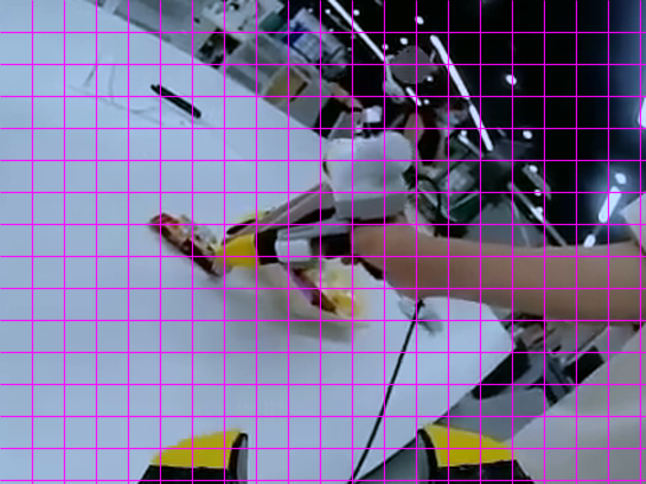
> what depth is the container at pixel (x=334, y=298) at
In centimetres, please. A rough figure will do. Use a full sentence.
From where the picture was taken, the container at pixel (x=334, y=298) is about 51 centimetres away.
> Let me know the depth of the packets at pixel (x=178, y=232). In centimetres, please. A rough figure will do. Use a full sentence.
The z-distance from the camera to the packets at pixel (x=178, y=232) is 36 centimetres.
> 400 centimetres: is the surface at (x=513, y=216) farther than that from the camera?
yes
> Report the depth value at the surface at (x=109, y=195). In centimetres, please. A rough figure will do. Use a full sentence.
From the lens, the surface at (x=109, y=195) is about 34 centimetres away.
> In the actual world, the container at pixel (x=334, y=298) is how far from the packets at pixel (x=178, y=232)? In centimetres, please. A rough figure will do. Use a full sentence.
The distance separating the container at pixel (x=334, y=298) and the packets at pixel (x=178, y=232) is roughly 24 centimetres.
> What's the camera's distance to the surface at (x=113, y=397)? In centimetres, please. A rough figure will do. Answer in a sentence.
The distance from the camera to the surface at (x=113, y=397) comes out to 20 centimetres.
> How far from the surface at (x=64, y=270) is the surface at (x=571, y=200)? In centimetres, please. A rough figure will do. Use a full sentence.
The actual distance between the surface at (x=571, y=200) and the surface at (x=64, y=270) is close to 575 centimetres.
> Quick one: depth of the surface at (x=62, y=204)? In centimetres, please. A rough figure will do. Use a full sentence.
The photo places the surface at (x=62, y=204) at a depth of 28 centimetres.
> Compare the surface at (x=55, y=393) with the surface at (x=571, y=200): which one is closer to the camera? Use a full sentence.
Between the surface at (x=55, y=393) and the surface at (x=571, y=200), the one closer to the camera is the surface at (x=55, y=393).
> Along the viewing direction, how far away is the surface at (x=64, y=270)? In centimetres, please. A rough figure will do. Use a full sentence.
From the look of it, the surface at (x=64, y=270) is 24 centimetres from the camera.
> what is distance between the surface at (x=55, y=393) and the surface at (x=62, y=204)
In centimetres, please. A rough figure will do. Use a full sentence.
The direct distance between the surface at (x=55, y=393) and the surface at (x=62, y=204) works out to 18 centimetres.
